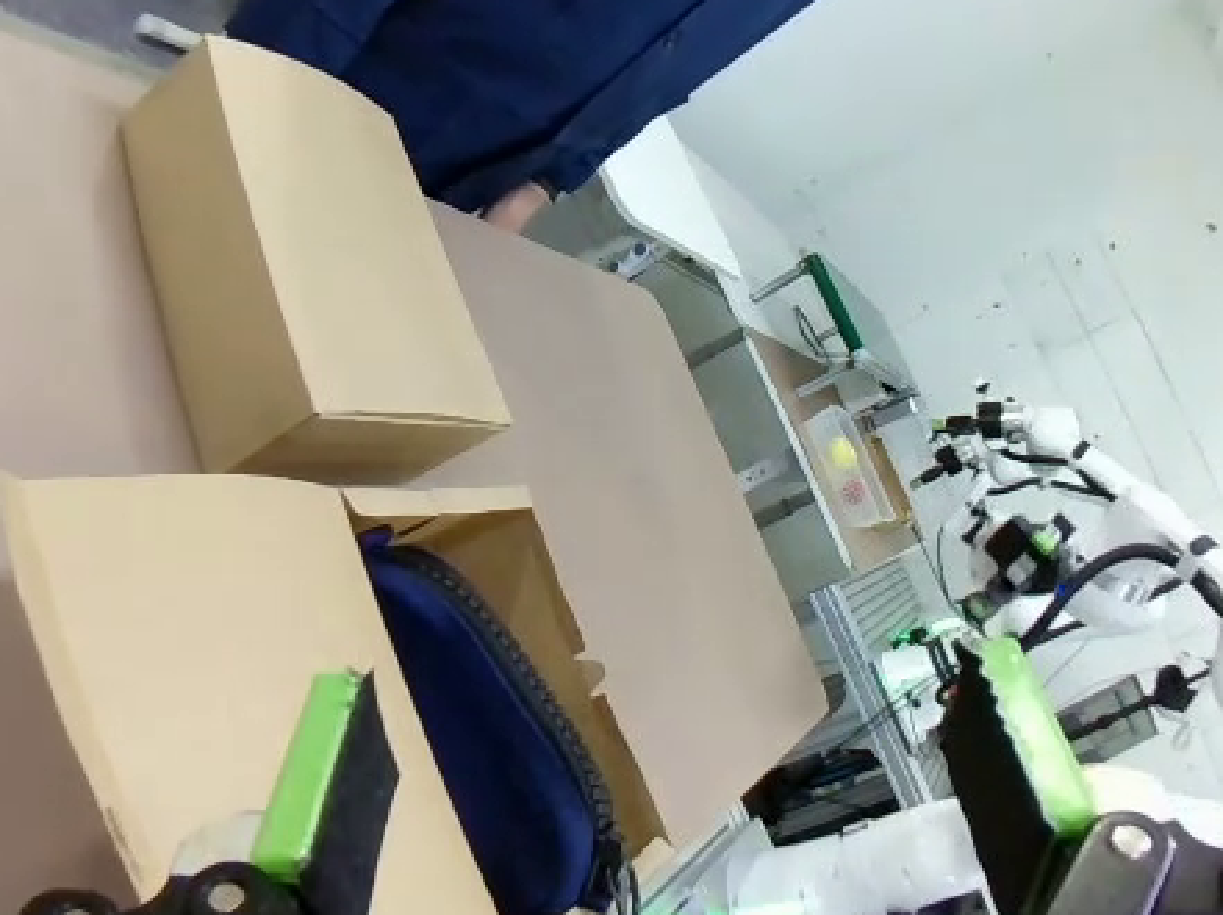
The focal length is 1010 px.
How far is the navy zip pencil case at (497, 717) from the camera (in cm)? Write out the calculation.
Real size ≈ 19.2 cm
Endpoints: (429, 550), (575, 907)
Apparent size = √((575 − 429)² + (907 − 550)²) = 386 px
Distance = focal length × real size ÷ apparent size = 1010 × 19.2 ÷ 386 = 50.2 cm
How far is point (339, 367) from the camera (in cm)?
49.1
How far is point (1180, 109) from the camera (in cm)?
319.5
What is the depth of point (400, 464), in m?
0.605
